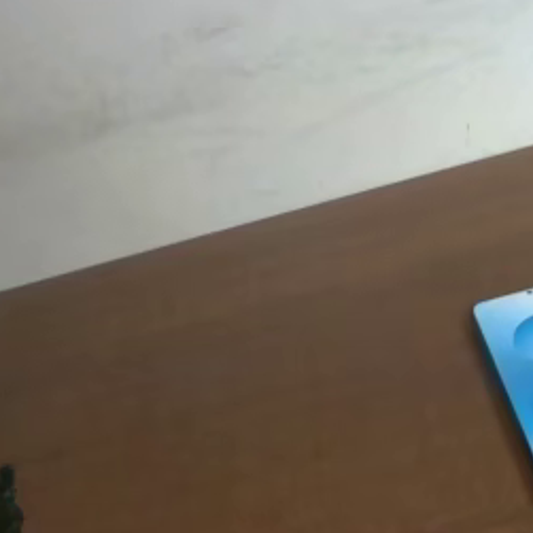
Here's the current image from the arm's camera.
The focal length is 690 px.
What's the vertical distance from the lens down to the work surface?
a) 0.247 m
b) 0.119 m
a
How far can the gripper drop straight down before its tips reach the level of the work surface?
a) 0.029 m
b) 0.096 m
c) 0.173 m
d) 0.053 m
c
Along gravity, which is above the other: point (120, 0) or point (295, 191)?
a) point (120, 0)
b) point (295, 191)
a
